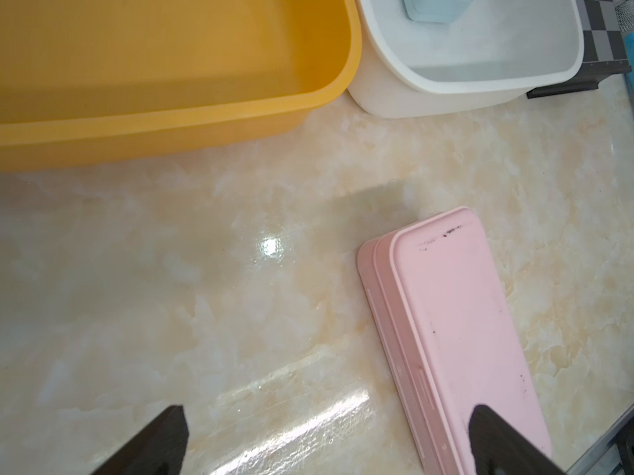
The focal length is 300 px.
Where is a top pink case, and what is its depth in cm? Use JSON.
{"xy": [428, 273], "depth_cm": 19.8}
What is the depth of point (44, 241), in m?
0.171
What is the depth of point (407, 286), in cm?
19.1
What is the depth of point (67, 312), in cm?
17.2
